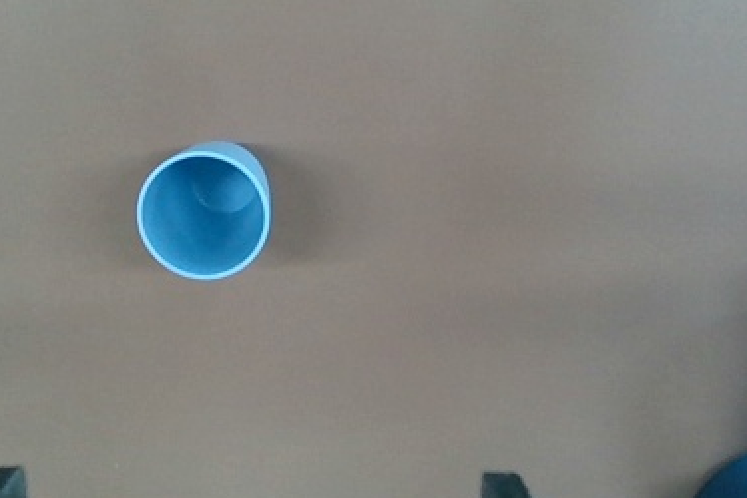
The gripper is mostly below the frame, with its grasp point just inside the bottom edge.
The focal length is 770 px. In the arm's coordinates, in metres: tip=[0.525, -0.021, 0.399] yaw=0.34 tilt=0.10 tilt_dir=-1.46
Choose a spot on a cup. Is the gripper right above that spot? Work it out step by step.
Cup: at (208, 198)
Going straight down, the gripper lands at: (304, 173)
Gap right in the image: about -0.068 m
Gap up in the image: about -0.016 m
Image right, in the arm's axes = (cos(yaw), sin(yaw)) = (cos(0.34), sin(0.34)) = (0.943, 0.333)
Image up, in the arm's axes = (-sin(yaw), cos(yaw)) = (-0.333, 0.943)
Move = gap right * image right + gap up * image up = -0.068 * (0.943, 0.333) + (-0.016) * (-0.333, 0.943) = (-0.059, -0.038) m
Goal = tip + move = (0.525, -0.021) + (-0.059, -0.038) = (0.466, -0.059) m
Distance to move = sqrt((-0.059)^2 + (-0.038)^2) = 0.070 m
Lined up (within 0.02 m)? 0.070 >= 0.02, so no
